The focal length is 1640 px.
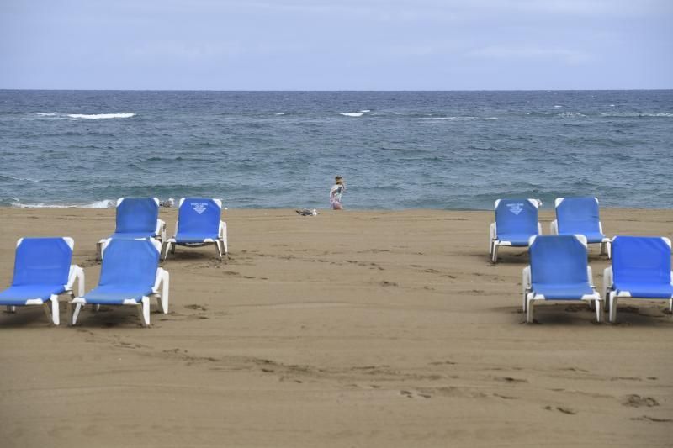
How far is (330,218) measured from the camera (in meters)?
30.4

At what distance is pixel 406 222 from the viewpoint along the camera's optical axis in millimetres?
29750

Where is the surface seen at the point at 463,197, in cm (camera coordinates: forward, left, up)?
(4406, -340, 72)

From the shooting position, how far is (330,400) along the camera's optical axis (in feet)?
38.7

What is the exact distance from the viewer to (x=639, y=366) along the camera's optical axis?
13.3 meters

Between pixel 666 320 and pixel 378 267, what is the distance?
5.99 meters

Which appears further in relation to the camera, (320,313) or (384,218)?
(384,218)

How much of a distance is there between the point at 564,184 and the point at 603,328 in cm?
3371

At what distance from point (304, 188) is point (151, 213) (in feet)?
81.4

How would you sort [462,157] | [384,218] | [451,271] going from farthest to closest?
[462,157] → [384,218] → [451,271]

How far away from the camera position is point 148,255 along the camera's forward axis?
54.7 feet

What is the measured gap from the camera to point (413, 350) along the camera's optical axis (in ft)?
46.1

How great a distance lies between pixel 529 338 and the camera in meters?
14.8

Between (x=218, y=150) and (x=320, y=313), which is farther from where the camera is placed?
(x=218, y=150)

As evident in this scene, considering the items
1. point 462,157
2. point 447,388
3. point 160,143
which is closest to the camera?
point 447,388

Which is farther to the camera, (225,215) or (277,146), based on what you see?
(277,146)

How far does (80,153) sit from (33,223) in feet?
116

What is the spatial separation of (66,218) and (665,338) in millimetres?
18090

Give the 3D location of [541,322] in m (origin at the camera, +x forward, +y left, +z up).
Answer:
(15.92, -1.99, -0.95)

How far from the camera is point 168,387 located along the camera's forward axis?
12305 mm

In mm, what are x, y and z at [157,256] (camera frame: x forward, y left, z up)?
(16703, 1818, -334)

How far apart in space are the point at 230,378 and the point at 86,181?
3772 cm

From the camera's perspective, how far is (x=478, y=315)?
53.8 ft
